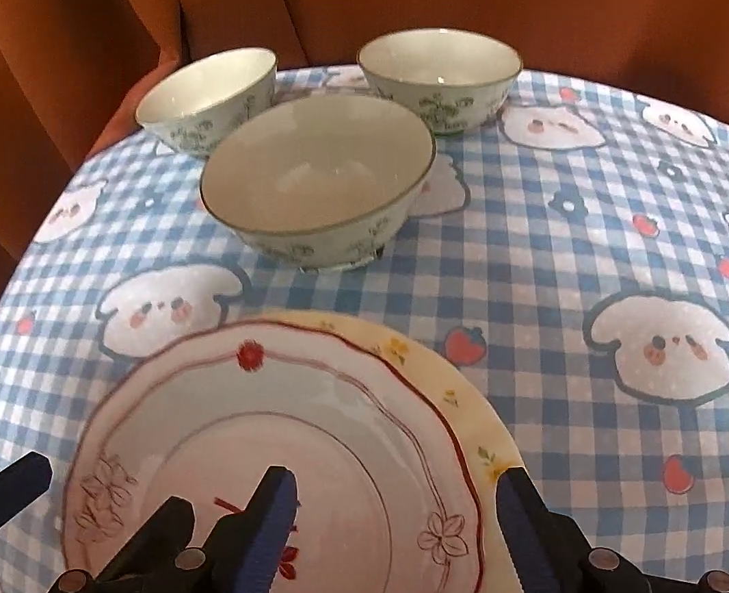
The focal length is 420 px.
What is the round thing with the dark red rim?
It is a plate decorated with flowers.
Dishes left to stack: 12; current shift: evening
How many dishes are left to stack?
There are 12 dishes left to stack.
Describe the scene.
Three pale bowls with green plant designs sit toward the back of a blue and white checked cloth printed with white cartoon animals and strawberries. In front are two stacked plates, a white one with a red rim on top of a yellow flowered one. Dark gripper fingers show along the bottom edge, and reddish-brown fabric is behind the table.
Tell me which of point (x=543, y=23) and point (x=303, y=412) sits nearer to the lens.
point (x=303, y=412)
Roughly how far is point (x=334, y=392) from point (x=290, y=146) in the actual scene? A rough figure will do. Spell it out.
sixteen centimetres
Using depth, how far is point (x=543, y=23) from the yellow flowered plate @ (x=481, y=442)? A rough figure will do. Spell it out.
forty-two centimetres
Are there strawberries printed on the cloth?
Yes, small red ones.
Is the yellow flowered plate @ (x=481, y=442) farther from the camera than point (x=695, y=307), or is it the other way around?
point (x=695, y=307)
